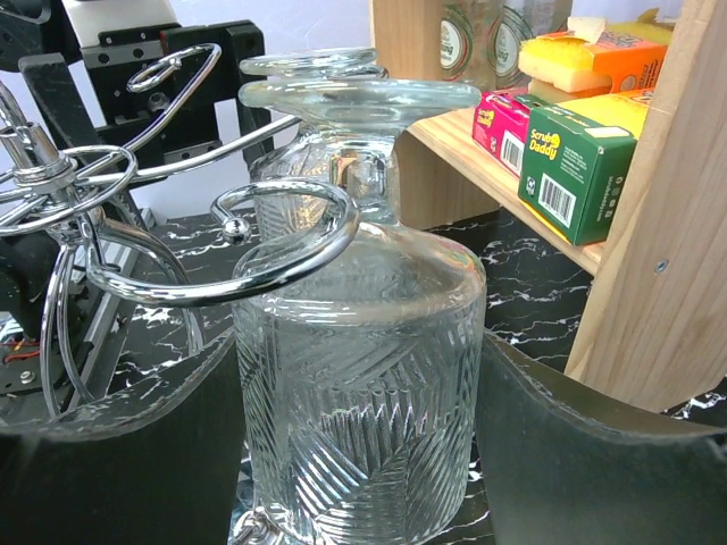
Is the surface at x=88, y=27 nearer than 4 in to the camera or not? No
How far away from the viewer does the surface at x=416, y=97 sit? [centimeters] 9.5
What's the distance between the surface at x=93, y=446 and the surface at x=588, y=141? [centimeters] 26.4
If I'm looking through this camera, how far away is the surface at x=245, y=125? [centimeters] 31.2
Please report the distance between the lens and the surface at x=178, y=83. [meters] 0.287
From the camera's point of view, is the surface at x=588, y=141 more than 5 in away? Yes
